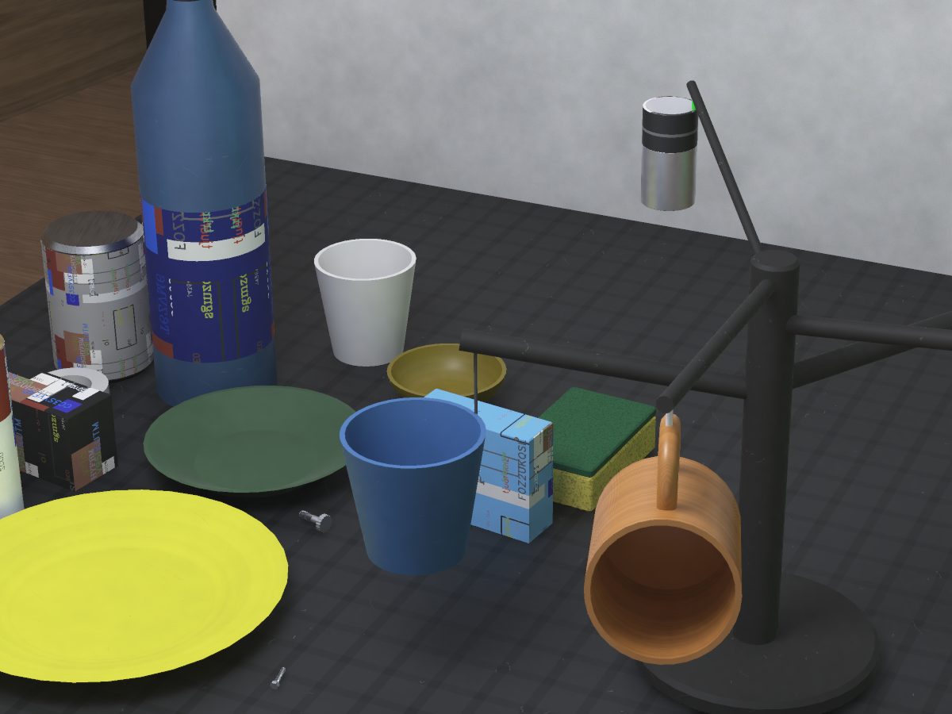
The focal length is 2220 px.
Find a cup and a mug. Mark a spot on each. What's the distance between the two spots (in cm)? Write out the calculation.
Cup: pixel (366, 298), depth ≈ 161.3 cm
Mug: pixel (665, 567), depth ≈ 113.0 cm
Gap across the image ≈ 23.1 cm
Depth gap = 161.3 − 113.0 = 48.3 cm
Straight-line distance = √(gap across the image² + depth gap²) = √(23.1² + 48.3²) = 53.5 cm
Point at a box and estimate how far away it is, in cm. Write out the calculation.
Pixel: (61, 428)
Edge pixels: (58, 377), (72, 491)
Span in pixels = √((72 − 58)² + (491 − 377)²) = 115 px
Physical span ≈ 7.9 cm
Depth = focal length × physical span ÷ span in pixels = 2220 × 7.9 ÷ 115 = 152.5 cm
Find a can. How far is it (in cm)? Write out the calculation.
Pixel: (97, 293)
Edge pixels: (89, 211), (103, 373)
Span in pixels = √((103 − 89)² + (373 − 211)²) = 163 px
Physical span ≈ 12.0 cm
Depth = focal length × physical span ÷ span in pixels = 2220 × 12.0 ÷ 163 = 163.4 cm
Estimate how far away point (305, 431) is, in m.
1.545
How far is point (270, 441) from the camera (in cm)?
153.8
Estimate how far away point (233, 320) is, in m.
1.557
